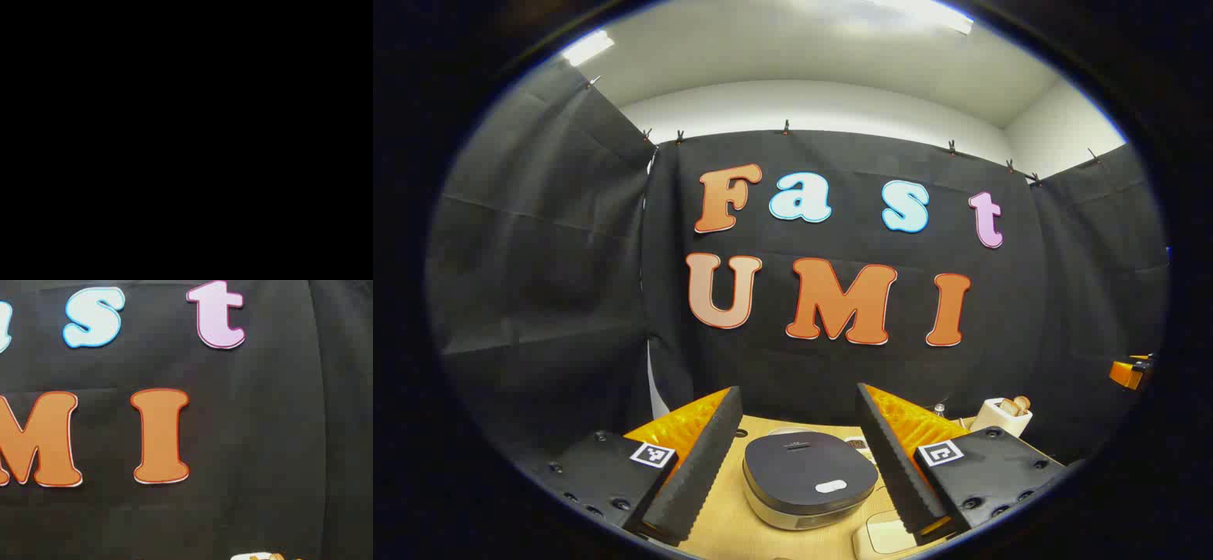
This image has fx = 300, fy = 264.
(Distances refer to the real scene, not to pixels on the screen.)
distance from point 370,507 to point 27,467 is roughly 41 inches
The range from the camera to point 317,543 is 35 inches.
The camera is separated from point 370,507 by 29 inches.
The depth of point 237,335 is 36 inches.
